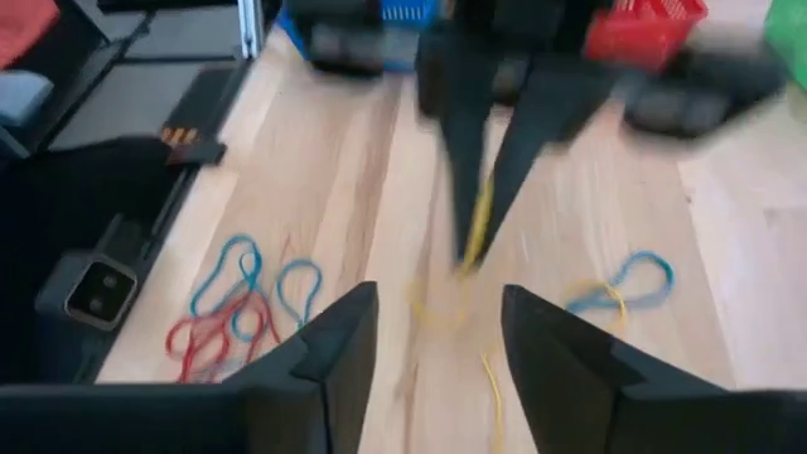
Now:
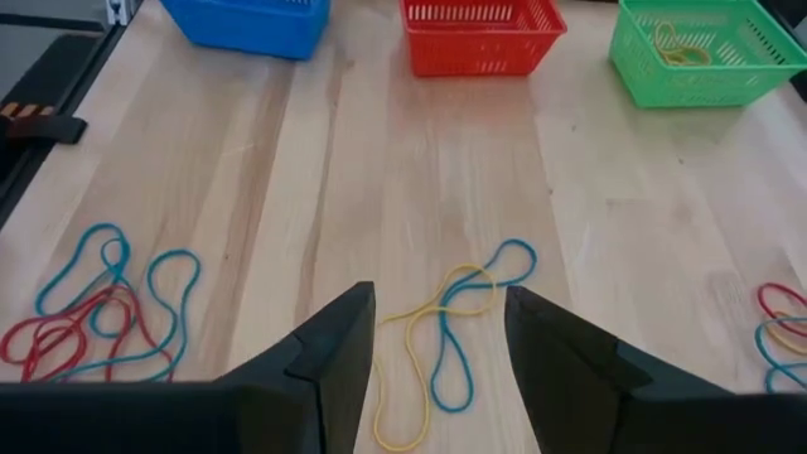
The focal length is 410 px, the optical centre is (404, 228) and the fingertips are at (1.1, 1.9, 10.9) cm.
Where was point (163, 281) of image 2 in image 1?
[289, 290]
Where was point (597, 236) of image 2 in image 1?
[751, 249]
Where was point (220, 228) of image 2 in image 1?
[337, 241]
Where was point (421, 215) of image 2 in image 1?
[536, 225]
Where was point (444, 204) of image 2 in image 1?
[561, 215]
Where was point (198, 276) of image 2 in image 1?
[319, 285]
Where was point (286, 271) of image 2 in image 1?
[400, 282]
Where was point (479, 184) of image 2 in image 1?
[601, 192]
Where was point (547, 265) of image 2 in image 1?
[686, 280]
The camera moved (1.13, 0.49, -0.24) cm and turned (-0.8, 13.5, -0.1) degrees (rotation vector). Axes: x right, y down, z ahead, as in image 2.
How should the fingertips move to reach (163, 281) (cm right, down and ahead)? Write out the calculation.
Same point in image 1: (289, 290)
Lens distortion: small, but the parallax is too slight for a reliable depth
Estimated depth ≈ 28.4 cm
Right of the camera ≈ -16.9 cm
Down from the camera ≈ 3.7 cm
Offset = (right, down, depth) - fingertips = (-16.9, 3.7, 28.4) - (1.1, 1.9, 10.9) = (-18.0, 1.8, 17.5) cm
Would closing now pinch that exact spot? no
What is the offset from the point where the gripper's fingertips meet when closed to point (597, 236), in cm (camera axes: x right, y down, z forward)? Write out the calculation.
Same point in image 1: (751, 249)
Lens distortion: small, but the parallax is too slight for a reliable depth
Estimated depth ≈ 32.5 cm
Right of the camera = (x - centre x) × depth / focal length = (597 - 404) × 32.5 / 410 = 15.3 cm
Down from the camera = (y - centre y) × depth / focal length = (236 - 228) × 32.5 / 410 = 0.6 cm
Offset = (right, down, depth) - fingertips = (15.3, 0.6, 32.5) - (1.1, 1.9, 10.9) = (14.2, -1.3, 21.6) cm
Would closing now pinch that exact spot? no
